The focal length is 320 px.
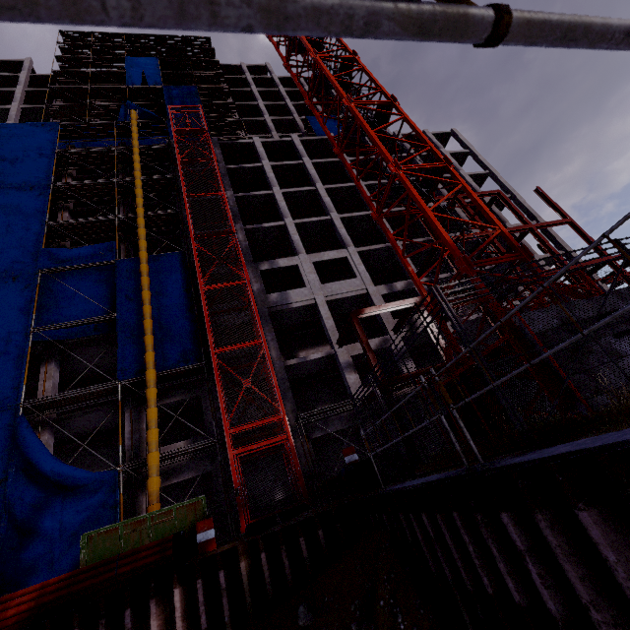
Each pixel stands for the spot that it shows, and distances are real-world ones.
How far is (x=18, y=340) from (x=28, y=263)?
204 inches

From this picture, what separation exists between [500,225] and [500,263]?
176 centimetres

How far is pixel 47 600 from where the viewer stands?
6.91 metres

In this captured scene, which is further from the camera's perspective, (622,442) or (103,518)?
(103,518)

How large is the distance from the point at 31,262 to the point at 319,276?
18.7 meters

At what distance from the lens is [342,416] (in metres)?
17.8

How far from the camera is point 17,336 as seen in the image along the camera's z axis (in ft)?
52.1

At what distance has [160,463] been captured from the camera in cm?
1514

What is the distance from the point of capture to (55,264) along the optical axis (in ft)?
60.5

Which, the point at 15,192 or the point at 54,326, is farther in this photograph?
the point at 15,192

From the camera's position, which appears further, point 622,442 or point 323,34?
point 622,442

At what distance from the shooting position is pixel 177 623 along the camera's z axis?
6898mm

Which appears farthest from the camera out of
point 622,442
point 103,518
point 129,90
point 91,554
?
point 129,90

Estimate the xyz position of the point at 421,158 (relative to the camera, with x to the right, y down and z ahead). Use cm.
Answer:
(1182, -1727, 3488)

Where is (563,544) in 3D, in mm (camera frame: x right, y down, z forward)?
(2159, 1997, 2736)

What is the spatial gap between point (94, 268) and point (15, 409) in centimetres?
861

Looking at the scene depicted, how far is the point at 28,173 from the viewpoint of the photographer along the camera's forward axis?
72.4 feet

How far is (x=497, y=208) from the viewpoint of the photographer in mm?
33281

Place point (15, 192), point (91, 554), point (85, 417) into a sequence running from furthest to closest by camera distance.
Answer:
point (15, 192) → point (85, 417) → point (91, 554)

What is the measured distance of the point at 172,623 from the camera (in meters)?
6.95

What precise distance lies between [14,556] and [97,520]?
106 inches

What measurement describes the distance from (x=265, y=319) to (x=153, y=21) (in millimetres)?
20305

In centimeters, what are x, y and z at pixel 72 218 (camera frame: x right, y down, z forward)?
(-1842, -736, 2391)
